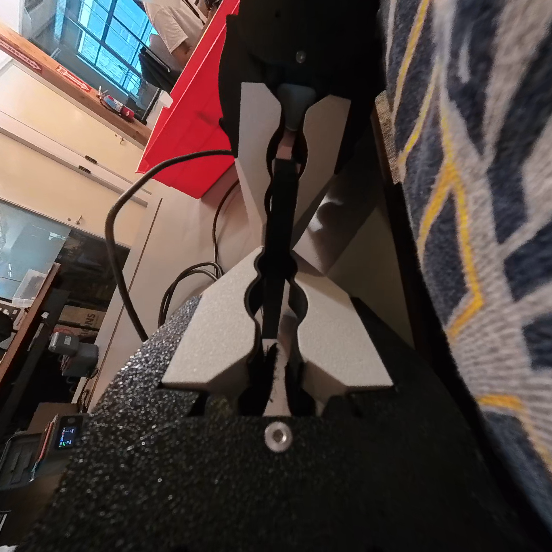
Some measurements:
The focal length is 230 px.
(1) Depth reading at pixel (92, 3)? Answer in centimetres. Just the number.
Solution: 368.6
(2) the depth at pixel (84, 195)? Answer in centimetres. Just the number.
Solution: 364.7
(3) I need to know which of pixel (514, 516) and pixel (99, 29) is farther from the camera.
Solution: pixel (99, 29)
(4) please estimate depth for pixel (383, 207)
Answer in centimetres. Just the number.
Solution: 15.2
